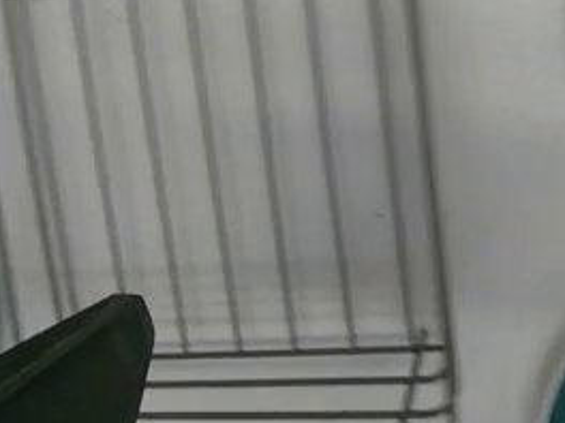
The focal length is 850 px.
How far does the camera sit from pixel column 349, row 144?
The camera is 41.1 centimeters from pixel column 349, row 144.

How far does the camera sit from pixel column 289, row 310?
The camera is 43.6 centimeters from pixel column 289, row 310.

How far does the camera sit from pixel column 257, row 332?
The camera is 44.6 centimeters from pixel column 257, row 332.

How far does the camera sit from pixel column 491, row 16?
The camera is 37.5 centimeters from pixel column 491, row 16.

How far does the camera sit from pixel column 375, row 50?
The camera is 39.9 centimeters from pixel column 375, row 50.

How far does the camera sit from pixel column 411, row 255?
The camera is 40.7 centimeters from pixel column 411, row 255.

